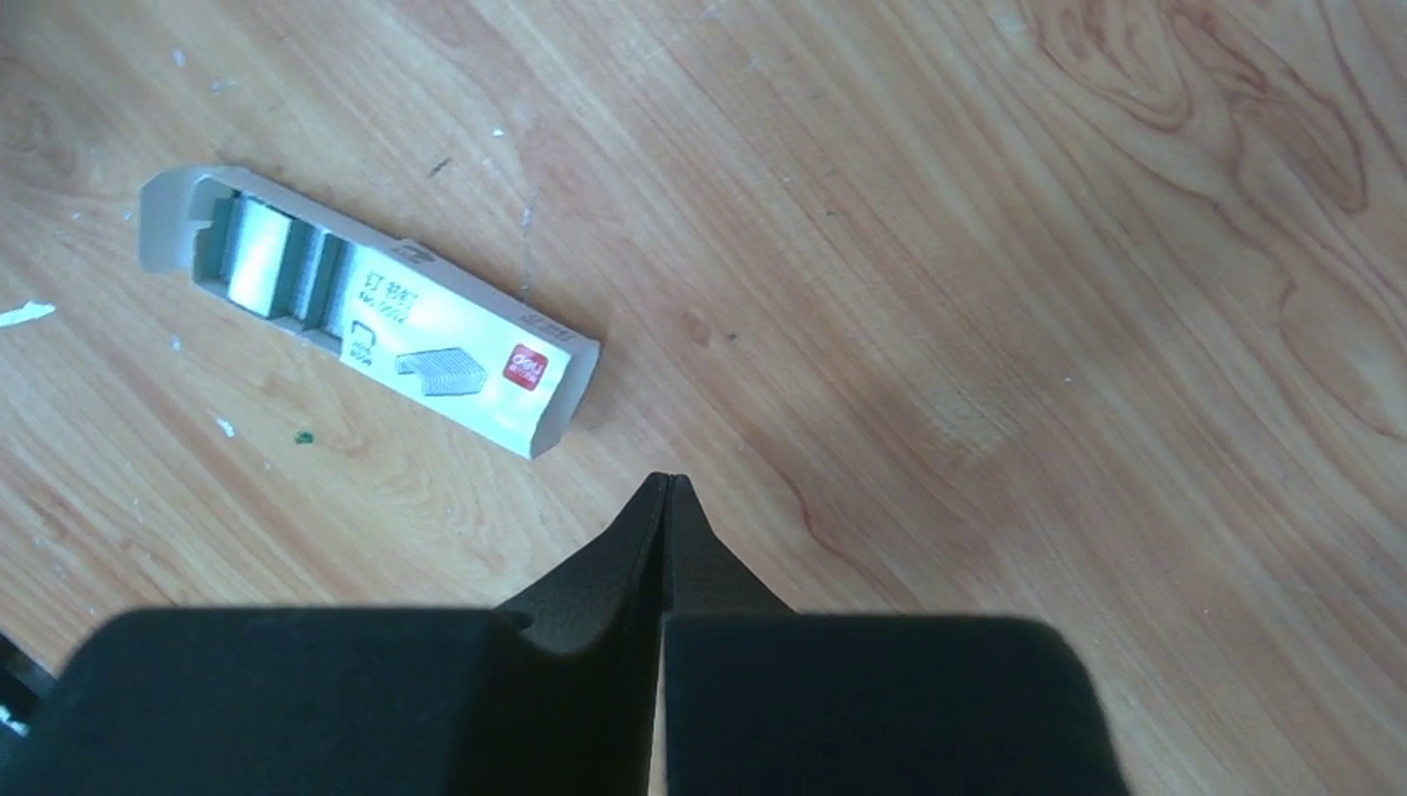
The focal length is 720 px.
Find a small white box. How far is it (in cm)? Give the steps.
Location: (417, 324)
Opposite edges: (142, 187), (578, 403)
Apparent size = √((578 - 142)² + (403 - 187)²) = 487 px
Actual size ≈ 11.0 cm
Depth = focal length · actual size / apparent size = 720 · 11.0 / 487 = 16.3 cm
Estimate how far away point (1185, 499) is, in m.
0.161
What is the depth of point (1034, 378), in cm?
15.9
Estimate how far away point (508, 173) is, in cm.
16.6
